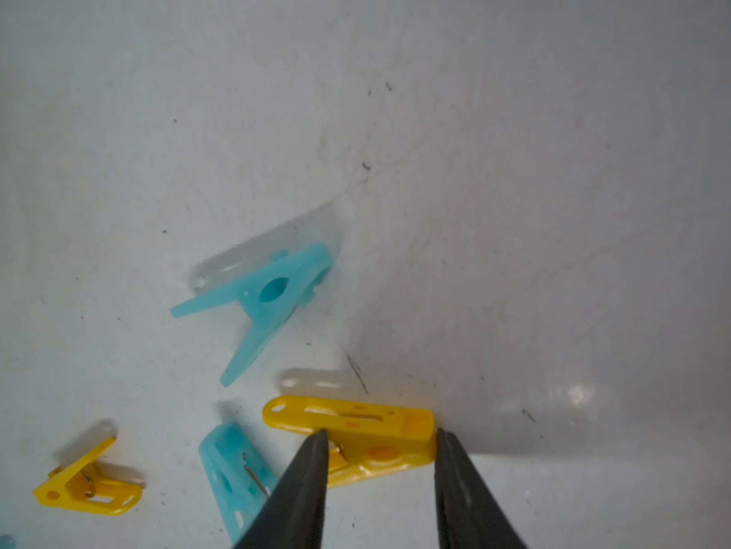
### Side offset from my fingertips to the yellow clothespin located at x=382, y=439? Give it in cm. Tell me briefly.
0.1 cm to the left, roughly.

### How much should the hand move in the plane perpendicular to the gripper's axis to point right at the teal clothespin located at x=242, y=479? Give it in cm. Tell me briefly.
About 5.1 cm to the left and 2.2 cm down.

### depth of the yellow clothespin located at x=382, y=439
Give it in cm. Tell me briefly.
Maybe 9.0 cm.

